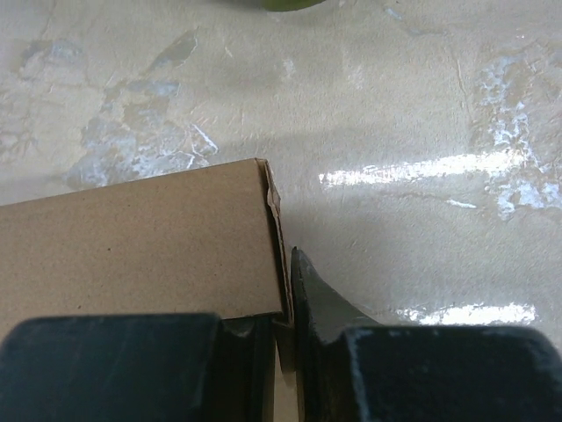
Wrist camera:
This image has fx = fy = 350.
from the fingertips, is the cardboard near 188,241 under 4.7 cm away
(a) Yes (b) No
b
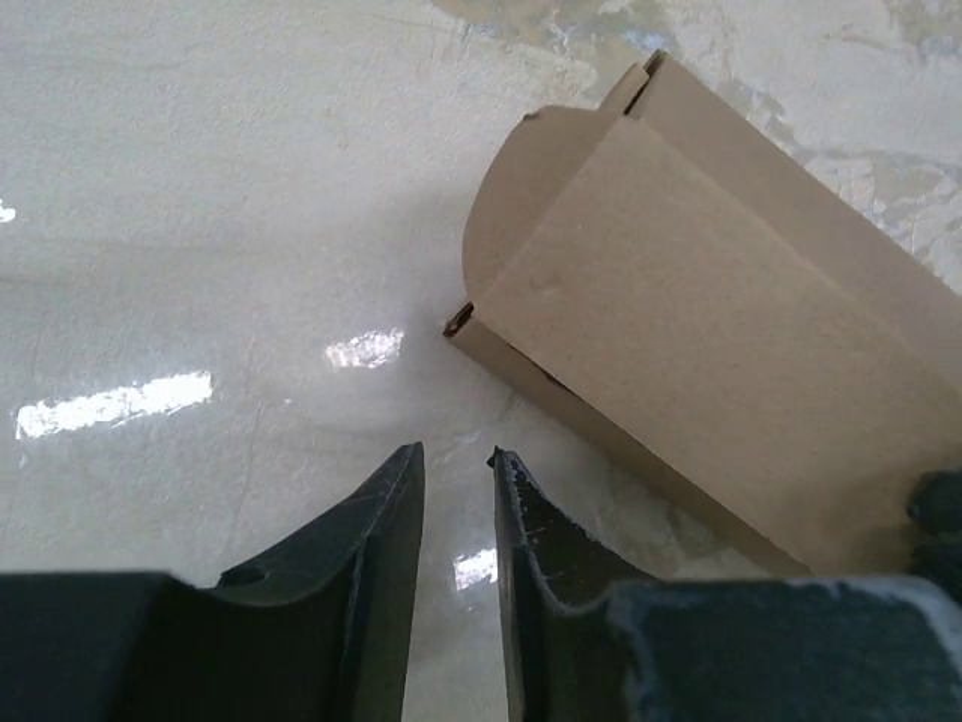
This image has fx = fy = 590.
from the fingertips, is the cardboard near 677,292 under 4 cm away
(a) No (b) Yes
a
